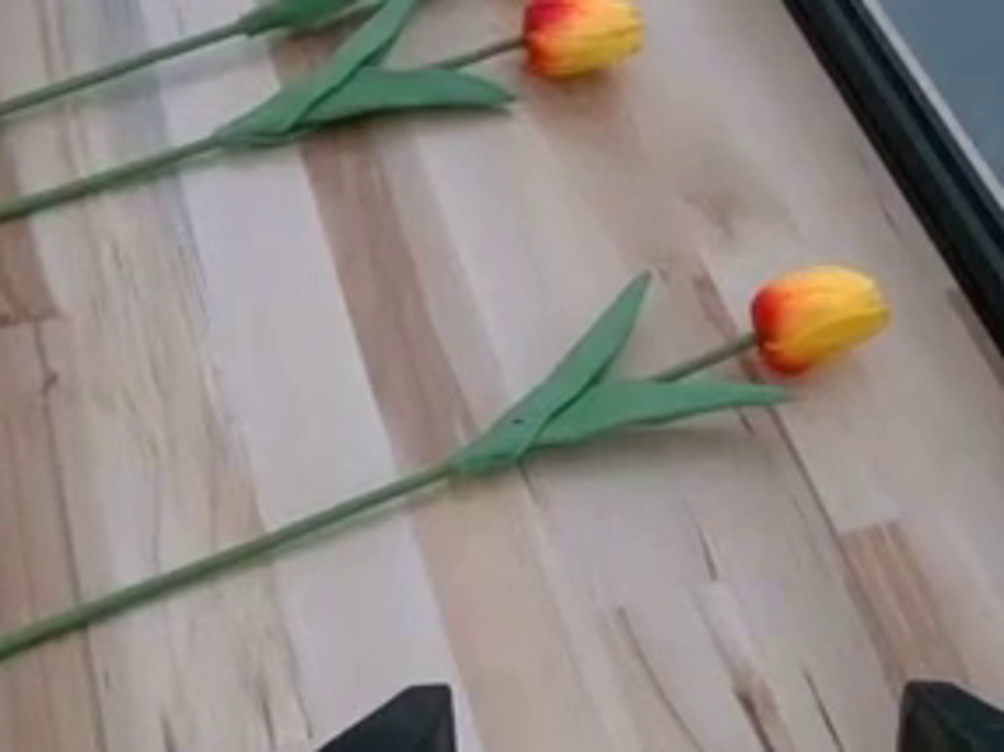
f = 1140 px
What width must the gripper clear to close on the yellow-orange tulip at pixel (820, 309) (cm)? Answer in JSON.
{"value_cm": 2.9}
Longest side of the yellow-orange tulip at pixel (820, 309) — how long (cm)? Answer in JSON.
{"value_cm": 4.4}
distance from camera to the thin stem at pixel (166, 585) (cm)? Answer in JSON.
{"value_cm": 32.8}
